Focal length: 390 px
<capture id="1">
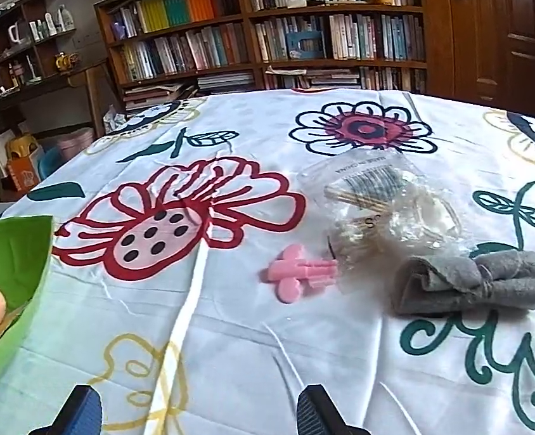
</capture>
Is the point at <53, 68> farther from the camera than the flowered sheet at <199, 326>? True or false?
true
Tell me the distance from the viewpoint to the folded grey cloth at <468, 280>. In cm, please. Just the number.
17.5
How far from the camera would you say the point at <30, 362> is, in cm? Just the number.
18.0
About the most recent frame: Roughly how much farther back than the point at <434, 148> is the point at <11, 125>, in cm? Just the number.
215.1
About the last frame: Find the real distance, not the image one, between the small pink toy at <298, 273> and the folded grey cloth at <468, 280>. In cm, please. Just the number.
9.3
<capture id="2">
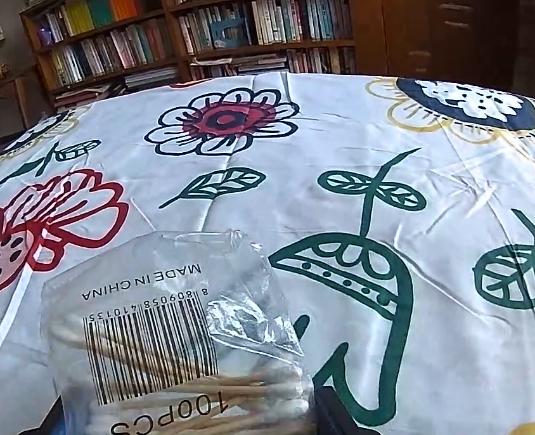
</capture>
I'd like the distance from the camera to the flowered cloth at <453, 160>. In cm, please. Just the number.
26.6
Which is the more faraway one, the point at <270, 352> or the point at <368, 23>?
point at <368, 23>
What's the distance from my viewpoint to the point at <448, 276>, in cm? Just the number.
17.8
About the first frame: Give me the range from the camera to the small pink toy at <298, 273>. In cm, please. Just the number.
21.6
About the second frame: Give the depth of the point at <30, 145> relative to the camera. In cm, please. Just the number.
44.0
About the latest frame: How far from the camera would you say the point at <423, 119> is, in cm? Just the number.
32.4
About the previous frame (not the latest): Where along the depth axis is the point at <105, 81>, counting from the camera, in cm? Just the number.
197.4
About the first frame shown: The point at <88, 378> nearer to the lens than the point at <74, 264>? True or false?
true
